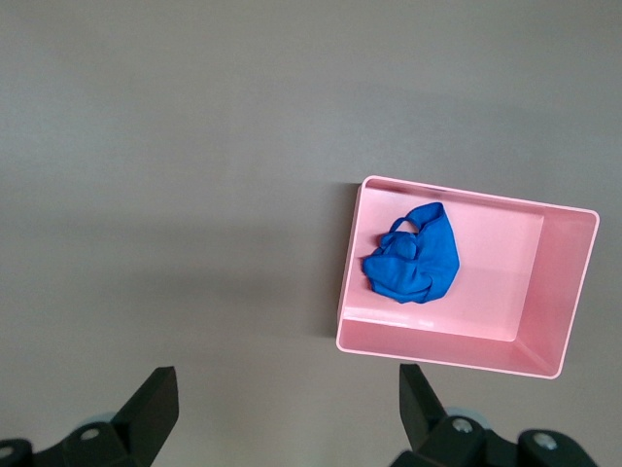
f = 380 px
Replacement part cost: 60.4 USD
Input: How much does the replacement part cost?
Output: The replacement part costs 60.4 USD.
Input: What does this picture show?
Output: It shows a crumpled blue cloth lying in a pink bin on a grey surface, seen from above a black gripper.
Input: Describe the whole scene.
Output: A pink rectangular bin sits on a plain grey surface with a crumpled blue cloth inside it. Two black gripper fingers reach in from the bottom edge of the view.
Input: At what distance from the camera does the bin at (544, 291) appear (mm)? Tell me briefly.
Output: 573 millimeters, roughly.
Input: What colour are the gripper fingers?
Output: Black
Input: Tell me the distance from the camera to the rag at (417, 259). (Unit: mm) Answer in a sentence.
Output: I'd estimate 564 millimeters.
